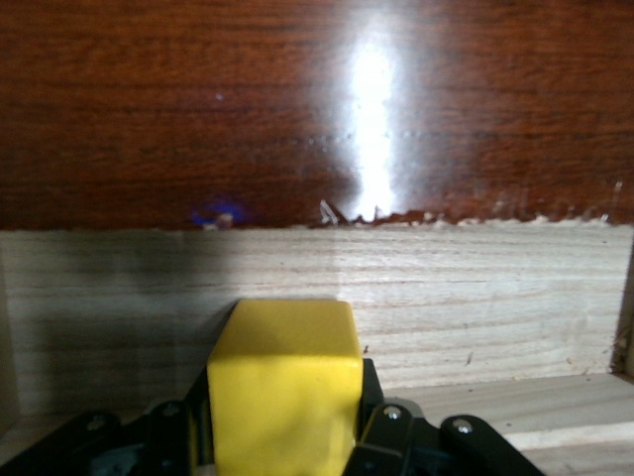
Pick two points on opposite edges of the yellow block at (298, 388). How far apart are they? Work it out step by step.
True size ≈ 4.8 cm
Edges: (209, 388), (361, 388)
Size in the image = 361 - 209 = 152 px
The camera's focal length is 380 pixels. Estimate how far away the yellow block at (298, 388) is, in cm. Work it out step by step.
Depth = focal length · true size / size in the image = 380 · 4.8 / 152 = 12.0 cm
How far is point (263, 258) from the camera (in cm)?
16.9
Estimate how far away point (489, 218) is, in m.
0.085
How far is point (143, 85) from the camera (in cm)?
7.2
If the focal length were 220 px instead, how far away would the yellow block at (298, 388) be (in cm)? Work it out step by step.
Depth = focal length · true size / size in the image = 220 · 4.8 / 152 = 6.9 cm
